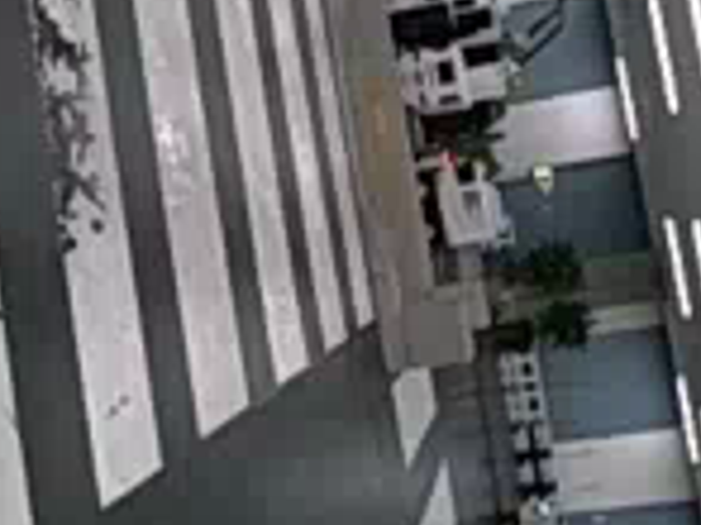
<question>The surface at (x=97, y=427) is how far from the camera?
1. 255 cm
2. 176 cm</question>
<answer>1</answer>
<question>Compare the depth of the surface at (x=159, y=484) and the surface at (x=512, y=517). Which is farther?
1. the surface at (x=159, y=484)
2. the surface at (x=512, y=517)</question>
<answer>2</answer>
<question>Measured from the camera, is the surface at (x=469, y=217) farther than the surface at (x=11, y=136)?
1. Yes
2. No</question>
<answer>1</answer>
